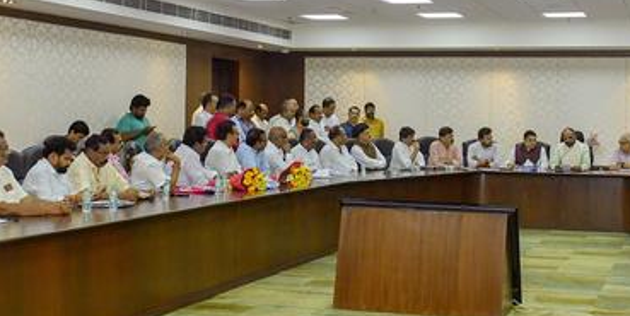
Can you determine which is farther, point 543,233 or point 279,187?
point 543,233

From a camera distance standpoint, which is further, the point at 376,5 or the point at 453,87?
the point at 453,87

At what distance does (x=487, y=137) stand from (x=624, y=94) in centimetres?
479

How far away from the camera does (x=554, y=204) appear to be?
12018 mm

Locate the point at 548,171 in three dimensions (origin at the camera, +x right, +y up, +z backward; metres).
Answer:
(2.95, -0.17, -12.24)

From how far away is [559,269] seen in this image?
860 centimetres

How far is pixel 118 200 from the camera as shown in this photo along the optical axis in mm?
6881

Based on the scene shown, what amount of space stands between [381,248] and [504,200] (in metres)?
6.14

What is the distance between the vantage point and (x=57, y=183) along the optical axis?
7336 mm

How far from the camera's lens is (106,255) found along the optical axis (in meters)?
5.77

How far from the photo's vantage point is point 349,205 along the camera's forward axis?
22.3ft

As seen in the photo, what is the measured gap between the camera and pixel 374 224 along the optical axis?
22.0 feet

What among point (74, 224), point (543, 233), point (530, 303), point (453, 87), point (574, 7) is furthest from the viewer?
point (453, 87)

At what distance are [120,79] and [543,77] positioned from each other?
7434 mm

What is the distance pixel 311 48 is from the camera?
17600mm

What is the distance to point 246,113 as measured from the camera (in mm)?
11409

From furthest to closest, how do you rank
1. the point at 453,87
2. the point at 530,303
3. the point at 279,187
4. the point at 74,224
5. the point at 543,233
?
the point at 453,87, the point at 543,233, the point at 279,187, the point at 530,303, the point at 74,224

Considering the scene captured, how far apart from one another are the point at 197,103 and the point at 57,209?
33.4 ft

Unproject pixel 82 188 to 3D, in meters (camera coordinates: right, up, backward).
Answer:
(-1.70, -0.23, -7.45)

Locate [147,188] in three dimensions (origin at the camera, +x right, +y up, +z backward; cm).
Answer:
(-133, -25, -801)

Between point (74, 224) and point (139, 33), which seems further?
point (139, 33)

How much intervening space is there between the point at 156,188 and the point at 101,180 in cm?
44

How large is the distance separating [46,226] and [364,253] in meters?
2.18
